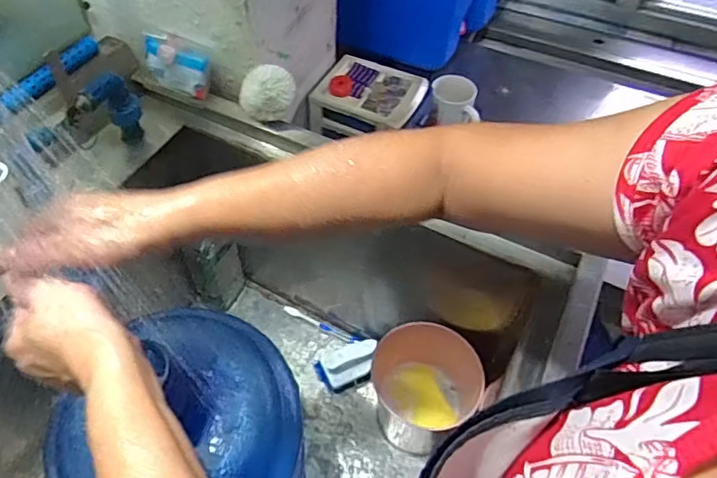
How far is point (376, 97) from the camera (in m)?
0.889
